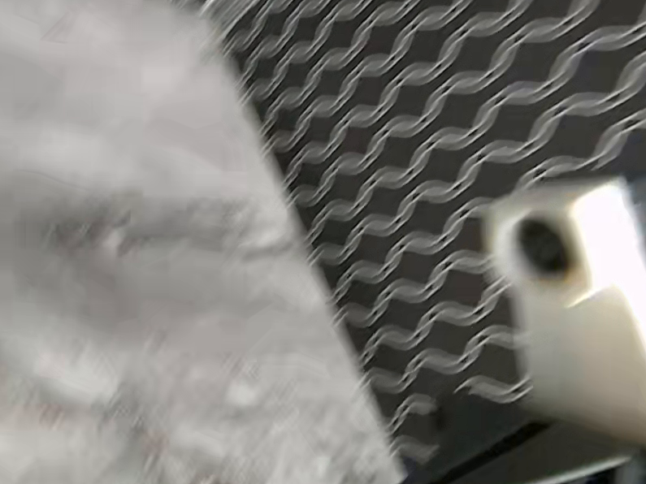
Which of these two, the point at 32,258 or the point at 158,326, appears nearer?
the point at 32,258

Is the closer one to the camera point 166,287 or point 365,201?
point 166,287

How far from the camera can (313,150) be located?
0.748 m

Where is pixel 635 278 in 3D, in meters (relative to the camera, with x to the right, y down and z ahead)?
(0.086, 0.009, 0.179)

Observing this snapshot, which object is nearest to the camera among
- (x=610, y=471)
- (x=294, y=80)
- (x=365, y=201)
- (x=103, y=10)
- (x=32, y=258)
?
(x=610, y=471)

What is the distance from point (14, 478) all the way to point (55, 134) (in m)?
0.268

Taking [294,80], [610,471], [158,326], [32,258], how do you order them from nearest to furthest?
[610,471], [32,258], [158,326], [294,80]

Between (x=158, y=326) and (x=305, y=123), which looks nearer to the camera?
(x=158, y=326)

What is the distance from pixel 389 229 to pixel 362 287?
0.259 feet

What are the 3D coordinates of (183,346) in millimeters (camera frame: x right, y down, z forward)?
(-125, 85, 464)

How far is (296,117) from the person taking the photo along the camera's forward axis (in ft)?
2.493

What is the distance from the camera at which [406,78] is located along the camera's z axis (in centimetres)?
67.3

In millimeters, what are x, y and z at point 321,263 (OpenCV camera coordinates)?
(-9, 25, 749)

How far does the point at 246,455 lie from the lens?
1.547 ft

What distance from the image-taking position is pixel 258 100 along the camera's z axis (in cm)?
79.7

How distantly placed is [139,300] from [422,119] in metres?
0.387

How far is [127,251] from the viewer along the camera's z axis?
456 millimetres

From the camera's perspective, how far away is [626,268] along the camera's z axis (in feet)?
0.586

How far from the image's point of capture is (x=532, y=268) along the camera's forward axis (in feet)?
0.644

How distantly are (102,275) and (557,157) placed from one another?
1.474ft

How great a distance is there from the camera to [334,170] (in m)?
0.732

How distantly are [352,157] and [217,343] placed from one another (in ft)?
1.036

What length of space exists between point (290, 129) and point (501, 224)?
23.41 inches
